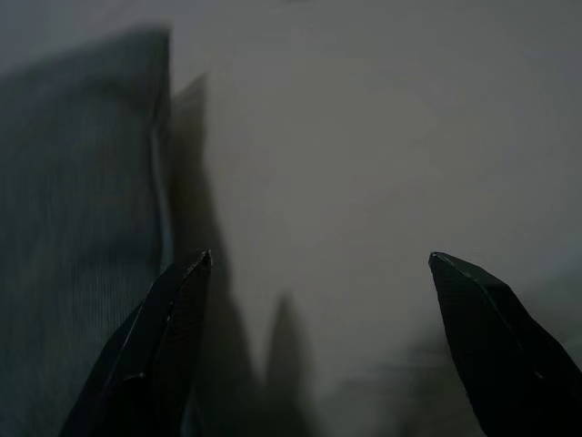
Query: If I'm looking through this camera, how far away is the point at (223,261)?
Result: 7.3 in
Query: I'd like the distance from the camera to the point at (193,322).
Result: 3.5 in
Query: Depth of the point at (386,372) from the viewer?
Result: 5.6 in
Query: Estimate the distance between the camera and the point at (33,180).
Result: 5.5 in
Query: Range to the point at (85,234)?
Result: 5.1 in
Query: Which is at a greater distance from the camera, the point at (56,119) or the point at (106,379)?
Result: The point at (56,119)
